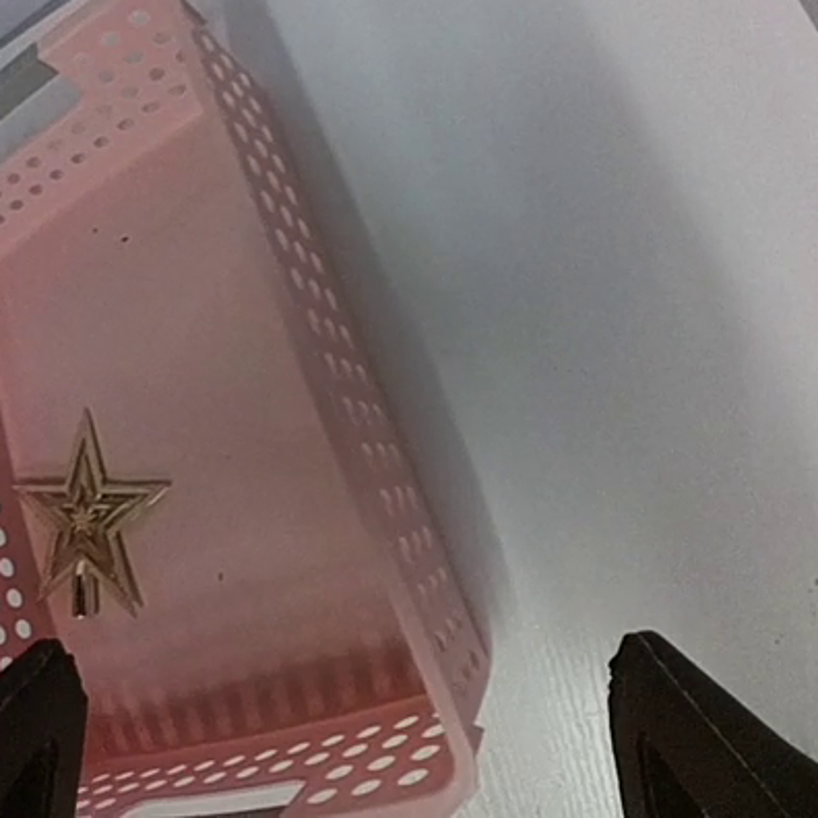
Prompt: Q: how far are the fingertips from the star seen at (87, 507), in cm? Just the number.
Response: 24.3

